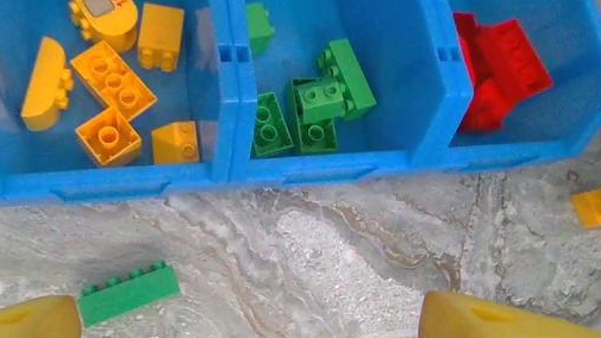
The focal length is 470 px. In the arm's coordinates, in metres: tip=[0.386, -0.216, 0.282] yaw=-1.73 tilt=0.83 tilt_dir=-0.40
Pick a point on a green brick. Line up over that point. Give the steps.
Green brick: at (130, 293)
Where the gripper would land: (157, 319)
Offset right in the picture ~ -0.021 m
Offset up in the picture ~ 0.017 m
Picture right, in the arm's axes = (cos(yaw), sin(yaw)) = (cos(-1.73), sin(-1.73)) = (-0.159, -0.987)
Picture up, in the arm's axes = (-sin(yaw), cos(yaw)) = (0.987, -0.159)
Move = offset right * picture right + offset up * picture up = -0.021 * (-0.159, -0.987) + 0.017 * (0.987, -0.159) = (0.020, 0.018) m
Target = tip + move = (0.386, -0.216) + (0.020, 0.018) = (0.406, -0.198) m
Distance to move = sqrt(0.020**2 + 0.018**2) = 0.027 m
Lined up already (within 0.02 m)? 0.027 >= 0.02, so no
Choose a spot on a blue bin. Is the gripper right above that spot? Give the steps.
Blue bin: at (94, 186)
Where the gripper would land: (157, 319)
Offset right in the picture ~ -0.048 m
Offset up in the picture ~ 0.080 m
Picture right, in the arm's axes = (cos(yaw), sin(yaw)) = (cos(-1.73), sin(-1.73)) = (-0.159, -0.987)
Picture up, in the arm's axes = (-sin(yaw), cos(yaw)) = (0.987, -0.159)
Move = offset right * picture right + offset up * picture up = -0.048 * (-0.159, -0.987) + 0.080 * (0.987, -0.159) = (0.087, 0.035) m
Target = tip + move = (0.386, -0.216) + (0.087, 0.035) = (0.473, -0.181) m
Distance to move = sqrt(0.087**2 + 0.035**2) = 0.094 m
Lined up (within 0.02 m)? 0.094 >= 0.02, so no
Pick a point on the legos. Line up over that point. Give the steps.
Legos: at (313, 102)
Where the gripper would land: (157, 319)
Offset right in the picture ~ 0.104 m
Offset up in the picture ~ 0.154 m
Picture right, in the arm's axes = (cos(yaw), sin(yaw)) = (cos(-1.73), sin(-1.73)) = (-0.159, -0.987)
Picture up, in the arm's axes = (-sin(yaw), cos(yaw)) = (0.987, -0.159)
Move = offset right * picture right + offset up * picture up = 0.104 * (-0.159, -0.987) + 0.154 * (0.987, -0.159) = (0.135, -0.127) m
Target = tip + move = (0.386, -0.216) + (0.135, -0.127) = (0.521, -0.343) m
Distance to move = sqrt(0.135**2 + (-0.127)**2) = 0.185 m
Lined up already (within 0.02 m)? 0.185 >= 0.02, so no
